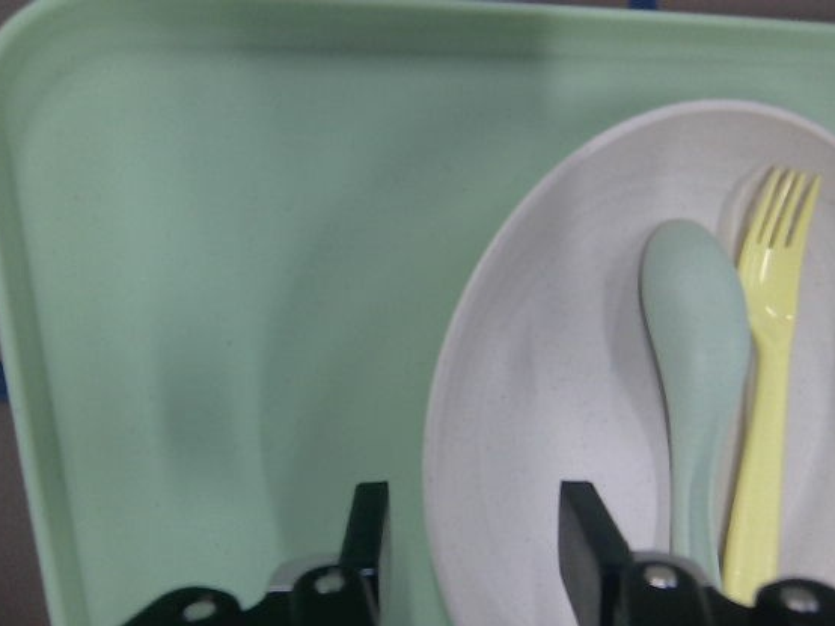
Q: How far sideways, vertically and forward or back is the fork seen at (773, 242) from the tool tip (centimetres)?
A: Go 10.3cm right, 6.1cm up and 9.5cm forward.
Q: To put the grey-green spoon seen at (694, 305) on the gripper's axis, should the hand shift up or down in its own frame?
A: You'd move up.
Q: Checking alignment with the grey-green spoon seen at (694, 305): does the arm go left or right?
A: From what I can see, right.
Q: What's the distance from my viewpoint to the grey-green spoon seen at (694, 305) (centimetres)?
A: I'd say 21.7cm.
